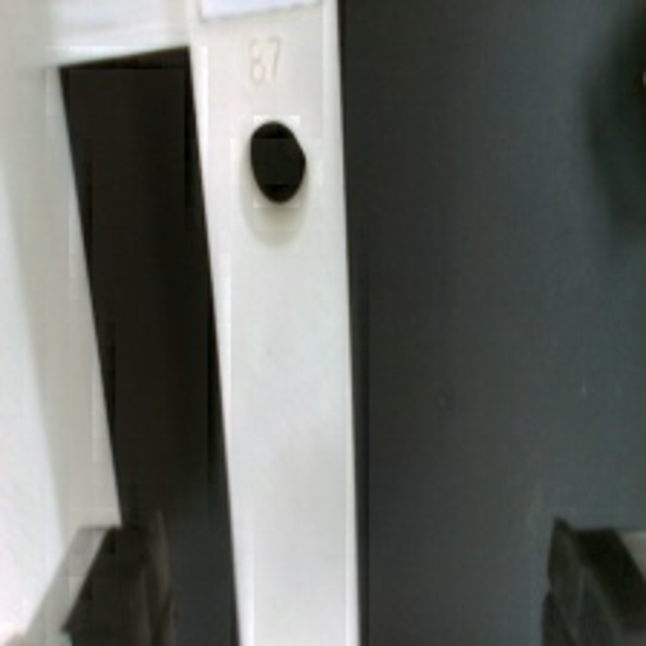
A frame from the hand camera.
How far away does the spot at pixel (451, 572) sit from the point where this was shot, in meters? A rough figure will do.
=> 0.15 m
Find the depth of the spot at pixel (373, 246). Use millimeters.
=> 133 mm
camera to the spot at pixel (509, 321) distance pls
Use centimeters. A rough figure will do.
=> 14 cm
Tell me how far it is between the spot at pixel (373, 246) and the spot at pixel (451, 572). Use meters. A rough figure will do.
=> 0.07 m
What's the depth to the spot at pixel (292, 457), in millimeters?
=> 110 mm
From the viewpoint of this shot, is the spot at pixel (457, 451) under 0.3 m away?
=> Yes
